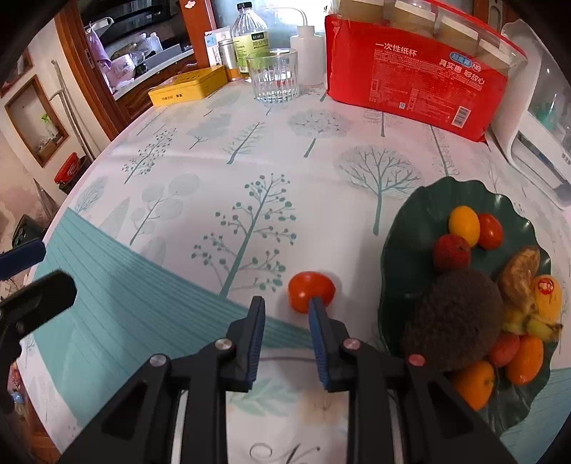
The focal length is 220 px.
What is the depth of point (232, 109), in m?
0.30
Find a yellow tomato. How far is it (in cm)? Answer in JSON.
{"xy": [463, 221], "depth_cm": 13.3}
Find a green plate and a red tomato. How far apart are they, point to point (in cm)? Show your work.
Green plate: at (421, 221), depth ≈ 14.8 cm
Red tomato: at (308, 284), depth ≈ 13.1 cm
Gap in the image plane ≈ 10.2 cm
Depth gap = 14.8 − 13.1 = 1.7 cm
Distance = √(gap in the image plane² + depth gap²) = √(10.2² + 1.7²) = 10.3 cm
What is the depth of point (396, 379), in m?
0.06
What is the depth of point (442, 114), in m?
0.22
